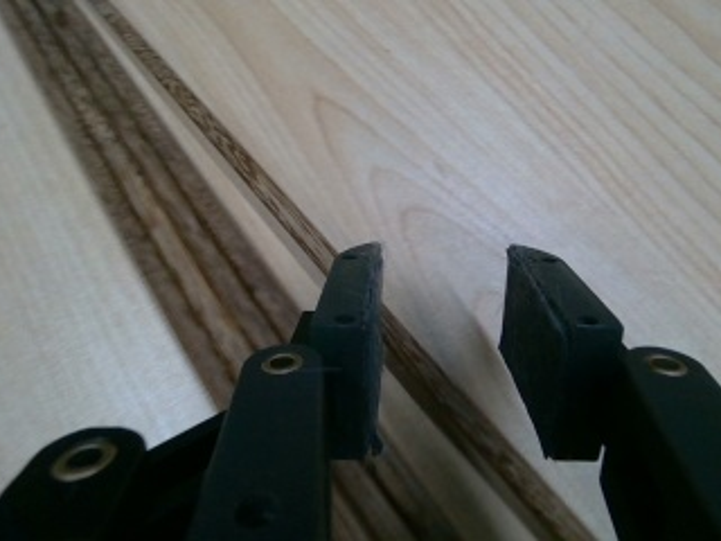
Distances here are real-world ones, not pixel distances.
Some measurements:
straight-line distance the point at 230,253 to the point at 34,71: 92 mm.
extra depth of the point at 34,71 over the point at 230,253: 31 mm.
camera-to-point at 330,134 distance: 142 mm.
real distance the point at 670,84 to the point at 330,134: 105 mm.
nearer to lens (the point at 670,84 / the point at 402,400): The point at 402,400.
